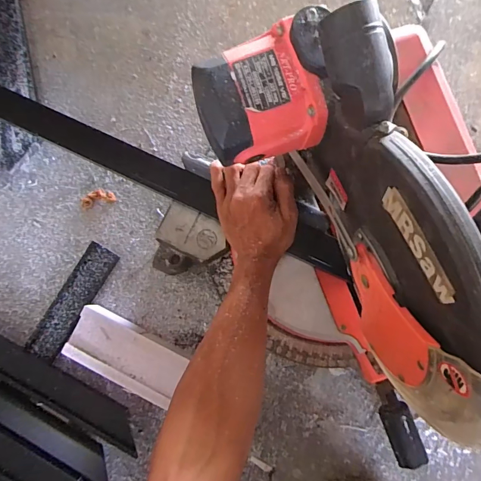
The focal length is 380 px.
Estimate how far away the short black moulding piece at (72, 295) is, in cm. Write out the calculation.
Endpoints: (106, 248), (36, 355)
Actual span ≈ 19.8 cm
Apparent span = sqrt((106 - 36)^2 + (355 - 248)^2) = 128 px
Distance from the camera = focal length * actual span / apparent span = 380 * 19.8 / 128 = 58.8 cm
